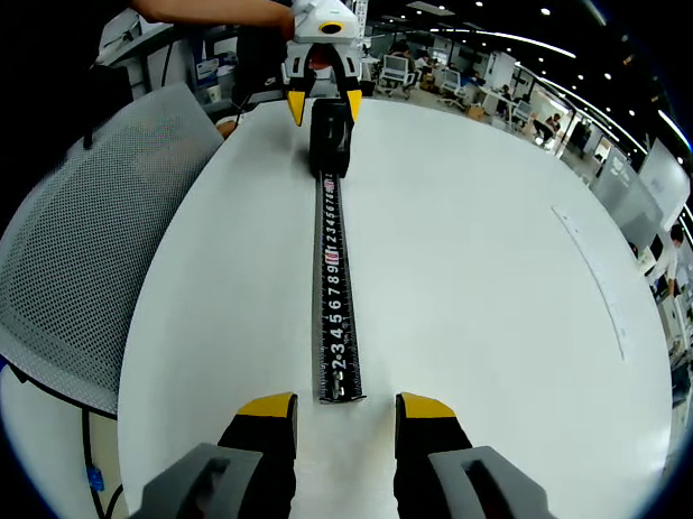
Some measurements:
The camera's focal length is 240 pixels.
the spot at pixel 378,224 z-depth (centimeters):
22
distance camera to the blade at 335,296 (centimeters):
16
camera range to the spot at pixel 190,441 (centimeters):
9
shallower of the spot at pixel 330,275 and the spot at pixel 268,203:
spot at pixel 330,275
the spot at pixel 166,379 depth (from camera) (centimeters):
12
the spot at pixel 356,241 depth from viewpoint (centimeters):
20
